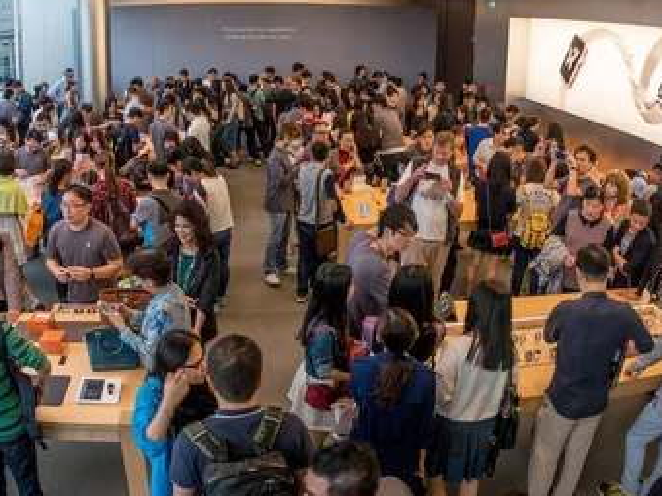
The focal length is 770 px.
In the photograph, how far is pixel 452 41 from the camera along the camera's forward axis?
61.3ft

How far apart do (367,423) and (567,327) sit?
1.20 metres

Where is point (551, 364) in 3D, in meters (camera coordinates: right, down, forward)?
(1.30, 0.69, 4.66)

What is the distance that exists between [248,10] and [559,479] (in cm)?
1580

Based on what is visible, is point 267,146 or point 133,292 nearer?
point 133,292

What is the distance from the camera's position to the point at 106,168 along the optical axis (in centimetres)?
667

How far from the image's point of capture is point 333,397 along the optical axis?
154 inches

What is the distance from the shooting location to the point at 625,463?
461 centimetres

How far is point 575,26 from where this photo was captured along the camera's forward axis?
12.6m

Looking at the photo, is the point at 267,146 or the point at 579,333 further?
the point at 267,146

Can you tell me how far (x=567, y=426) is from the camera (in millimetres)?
4215

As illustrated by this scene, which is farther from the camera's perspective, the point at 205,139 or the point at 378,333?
the point at 205,139

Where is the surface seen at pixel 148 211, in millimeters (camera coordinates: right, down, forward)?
(-1403, -284, 5855)

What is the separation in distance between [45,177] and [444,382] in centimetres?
483

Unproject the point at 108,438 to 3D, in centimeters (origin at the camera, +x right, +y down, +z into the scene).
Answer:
(-115, 99, 387)

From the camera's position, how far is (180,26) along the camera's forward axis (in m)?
18.2

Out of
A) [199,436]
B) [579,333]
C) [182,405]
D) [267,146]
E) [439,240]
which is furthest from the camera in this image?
[267,146]

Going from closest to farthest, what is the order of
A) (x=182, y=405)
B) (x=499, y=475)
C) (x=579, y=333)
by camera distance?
(x=182, y=405) < (x=579, y=333) < (x=499, y=475)

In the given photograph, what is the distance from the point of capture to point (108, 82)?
13.4 metres

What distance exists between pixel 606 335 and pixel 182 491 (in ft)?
7.50

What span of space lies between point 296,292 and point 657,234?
3.22 metres

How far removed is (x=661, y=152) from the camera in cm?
994

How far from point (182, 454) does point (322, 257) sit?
13.8 feet
